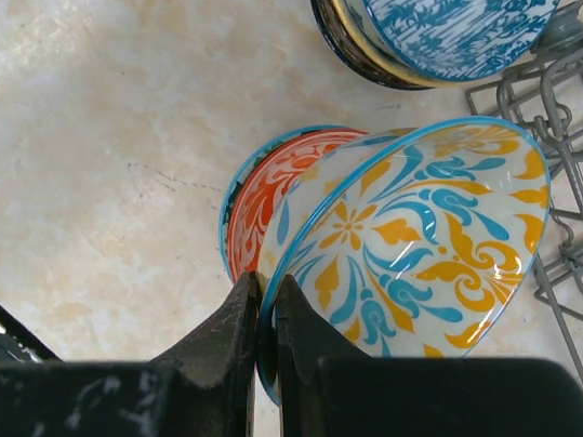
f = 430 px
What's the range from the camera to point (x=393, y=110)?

Approximately 29.8 centimeters.

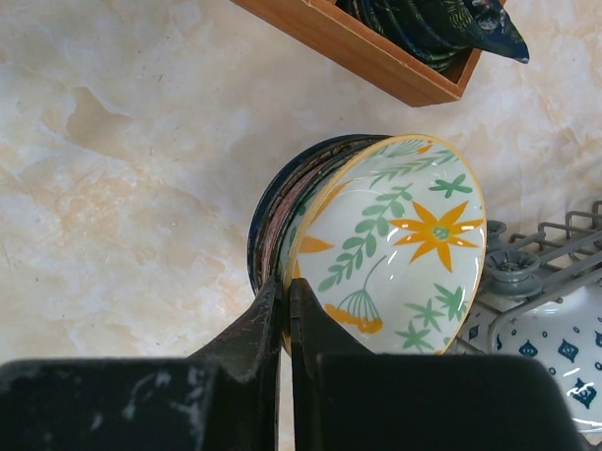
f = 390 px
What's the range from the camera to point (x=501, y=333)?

Approximately 22.2 centimeters.

